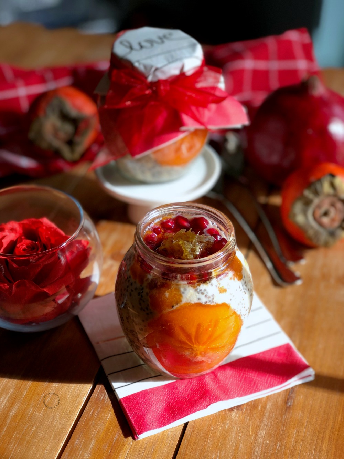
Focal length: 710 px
From the lens, the metal fork at (265, 253) is about fifty-six centimetres away.
Measured from the camera, the glass jar at (183, 299) is forty-one centimetres away.
Side to side, the width of the glass jar at (183, 299) is about eight centimetres.
